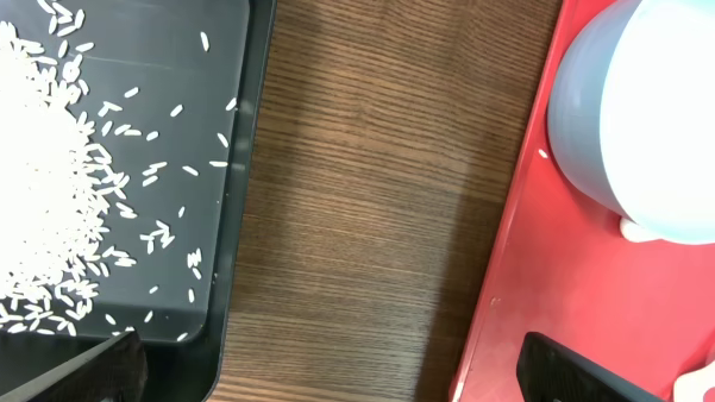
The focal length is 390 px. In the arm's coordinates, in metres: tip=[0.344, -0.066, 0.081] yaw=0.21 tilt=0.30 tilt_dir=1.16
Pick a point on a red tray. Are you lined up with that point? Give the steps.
Red tray: pixel (615, 295)
Where the gripper would land: (299, 244)
Offset right in the image ≈ 0.186 m
Offset up in the image ≈ -0.039 m
Image right, in the arm's axes = (cos(yaw), sin(yaw)) = (cos(0.21), sin(0.21)) = (0.978, 0.208)
Image up, in the arm's axes = (-sin(yaw), cos(yaw)) = (-0.208, 0.978)
Move = offset right * image right + offset up * image up = 0.186 * (0.978, 0.208) + (-0.039) * (-0.208, 0.978) = (0.190, 0.001) m
Target = tip + move = (0.344, -0.066) + (0.190, 0.001) = (0.534, -0.065) m
Distance to move = sqrt(0.190^2 + 0.001^2) = 0.190 m
Lined up (within 0.02 m)? 0.190 >= 0.02, so no
